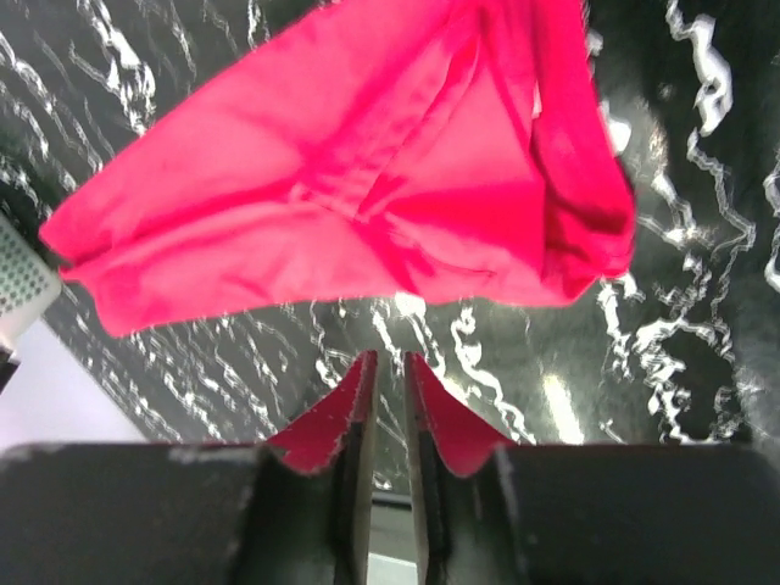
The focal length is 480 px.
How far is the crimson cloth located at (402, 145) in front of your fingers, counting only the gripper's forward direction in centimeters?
18.3

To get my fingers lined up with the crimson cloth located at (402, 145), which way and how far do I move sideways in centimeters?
right 0.7

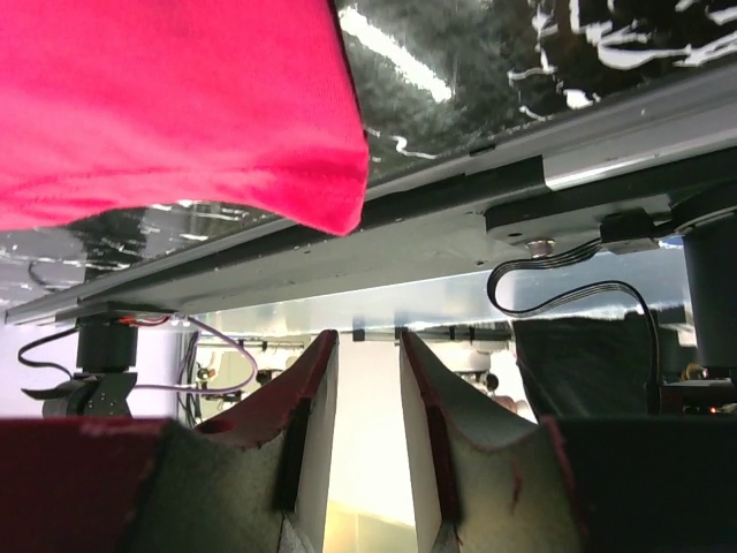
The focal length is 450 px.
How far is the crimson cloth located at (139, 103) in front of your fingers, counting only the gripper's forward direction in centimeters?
2.1

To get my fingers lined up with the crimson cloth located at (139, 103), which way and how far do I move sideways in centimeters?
left 5.4

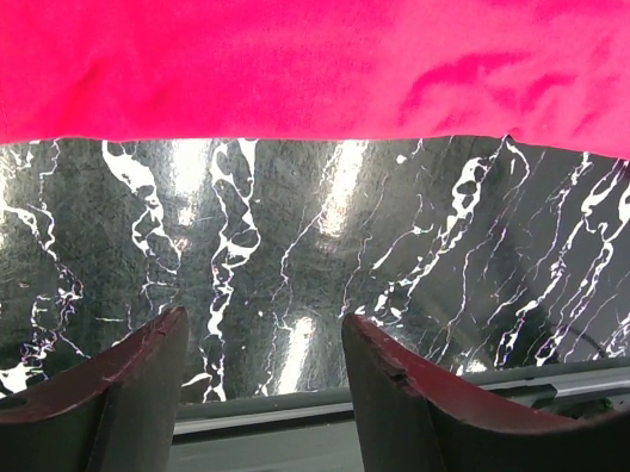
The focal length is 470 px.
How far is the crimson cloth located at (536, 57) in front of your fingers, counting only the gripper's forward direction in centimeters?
17.4

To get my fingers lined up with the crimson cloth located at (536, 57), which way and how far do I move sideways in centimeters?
right 15.0

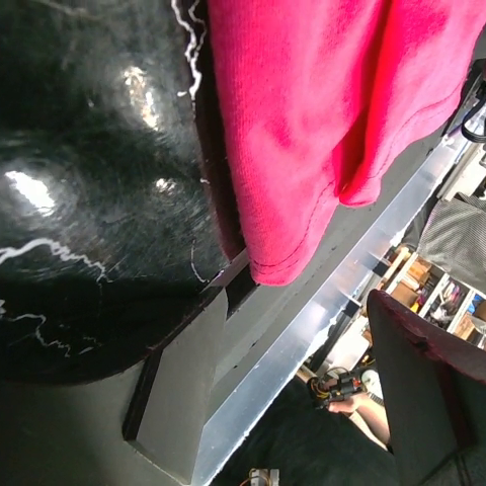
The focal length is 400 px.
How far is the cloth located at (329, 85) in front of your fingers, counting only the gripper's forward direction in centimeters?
2.3

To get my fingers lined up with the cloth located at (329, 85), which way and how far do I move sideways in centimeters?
right 1.0

